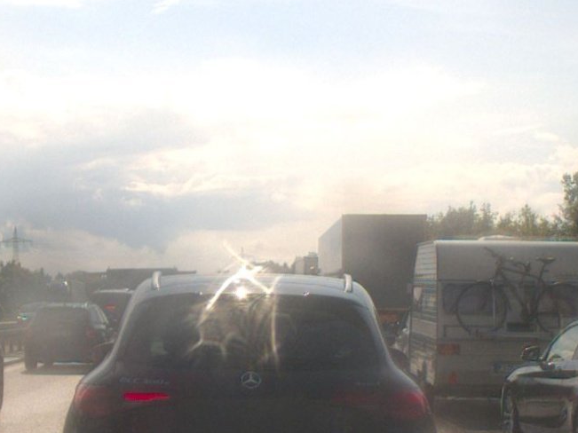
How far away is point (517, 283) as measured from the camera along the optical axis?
65.6 feet

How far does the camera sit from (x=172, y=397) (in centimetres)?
628

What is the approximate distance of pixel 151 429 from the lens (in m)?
6.22

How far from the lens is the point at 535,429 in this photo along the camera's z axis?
48.5 feet

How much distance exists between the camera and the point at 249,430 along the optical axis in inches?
250

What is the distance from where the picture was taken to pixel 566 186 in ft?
237

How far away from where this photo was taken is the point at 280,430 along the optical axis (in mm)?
6310

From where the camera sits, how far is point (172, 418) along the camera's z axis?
6290 millimetres

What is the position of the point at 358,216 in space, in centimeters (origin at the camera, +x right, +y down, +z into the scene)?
(206, 1, 4299)

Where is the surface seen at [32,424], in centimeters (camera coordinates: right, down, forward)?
(-321, 248, 1774)

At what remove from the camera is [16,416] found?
1932cm
